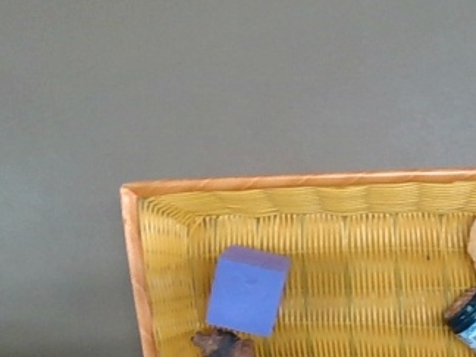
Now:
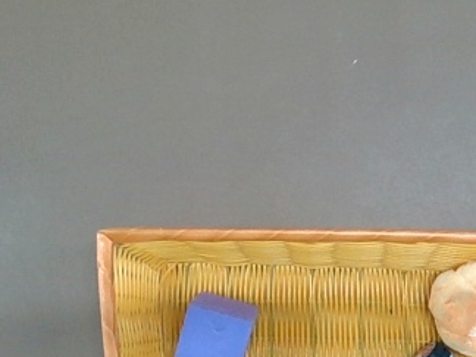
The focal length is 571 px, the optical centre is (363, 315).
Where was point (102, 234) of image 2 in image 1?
[125, 188]
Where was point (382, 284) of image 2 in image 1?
[418, 228]
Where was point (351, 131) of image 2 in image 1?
[380, 65]
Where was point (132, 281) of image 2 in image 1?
[160, 236]
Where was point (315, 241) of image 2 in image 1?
[346, 185]
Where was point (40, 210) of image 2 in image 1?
[63, 168]
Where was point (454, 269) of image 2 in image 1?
out of view
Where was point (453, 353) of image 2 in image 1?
out of view
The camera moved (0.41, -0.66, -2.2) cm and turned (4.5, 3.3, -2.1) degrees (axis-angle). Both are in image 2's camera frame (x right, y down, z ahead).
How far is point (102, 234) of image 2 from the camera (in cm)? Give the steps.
Same point in image 1: (125, 188)
Lens distortion: small
Without the rotation = (125, 188) rotated by (-4.5, -3.3, 2.1) degrees = (93, 222)
Disparity in y = 222 − 234 = -12 px
Pixels from centre = 222 − 315 = -93 px
Depth = (focal length × move down − pixels from centre × move ahead) ÷ disparity = (571 × (-0.66) − (-93) × (-2.2)) ÷ (-12) = (-376.86 − 204.6) ÷ (-12) = -581.46 ÷ (-12) = 48.5 cm
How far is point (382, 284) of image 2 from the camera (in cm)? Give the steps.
Same point in image 1: (418, 228)
Lens distortion: small
Without the rotation = (418, 228) rotated by (-4.5, -3.3, 2.1) degrees = (387, 275)
Disparity in y = 275 − 284 = -9 px, too small to triangulate
Estimated depth ≈ 57.2 cm
